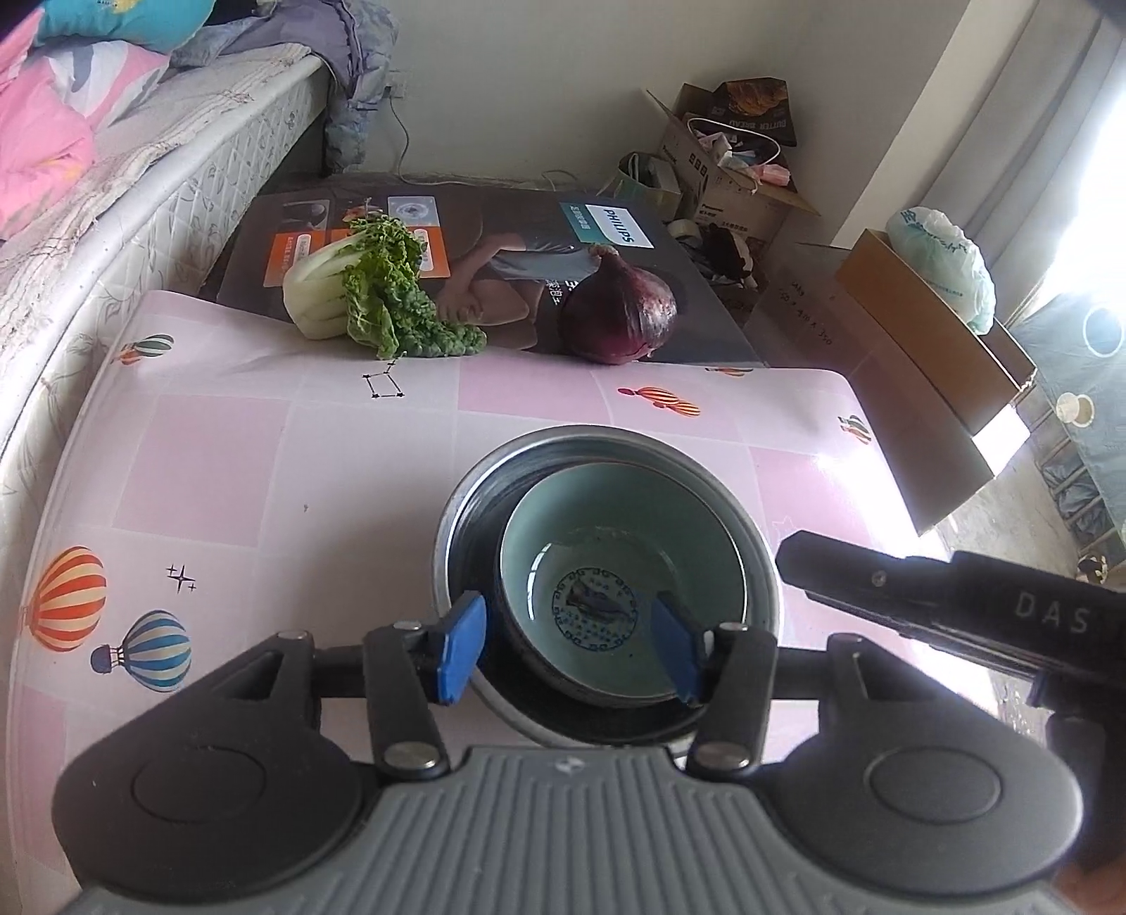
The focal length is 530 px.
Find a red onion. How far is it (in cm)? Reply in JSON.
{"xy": [620, 310], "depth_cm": 40.0}
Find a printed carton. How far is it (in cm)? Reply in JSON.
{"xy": [493, 233], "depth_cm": 54.3}
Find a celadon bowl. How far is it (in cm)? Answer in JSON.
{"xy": [620, 564], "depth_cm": 25.8}
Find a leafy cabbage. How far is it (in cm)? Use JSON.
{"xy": [374, 289], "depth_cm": 34.9}
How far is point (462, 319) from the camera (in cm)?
45.0
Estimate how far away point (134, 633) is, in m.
0.190
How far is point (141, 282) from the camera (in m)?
0.417
